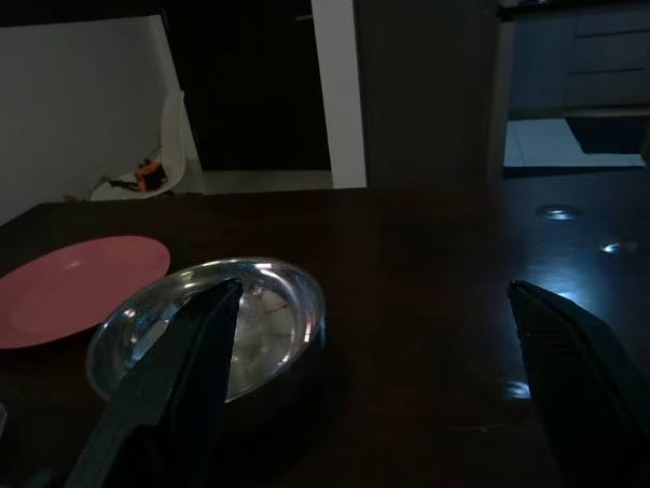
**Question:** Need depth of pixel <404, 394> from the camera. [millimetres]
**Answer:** 308 mm or so.

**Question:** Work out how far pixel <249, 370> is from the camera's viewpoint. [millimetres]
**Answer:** Looks like 292 mm.

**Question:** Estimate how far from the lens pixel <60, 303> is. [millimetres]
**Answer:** It's roughly 481 mm from the lens.

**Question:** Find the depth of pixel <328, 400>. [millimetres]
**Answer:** Close to 310 mm.

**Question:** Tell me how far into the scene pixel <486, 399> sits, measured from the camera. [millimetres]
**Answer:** That's 295 mm.

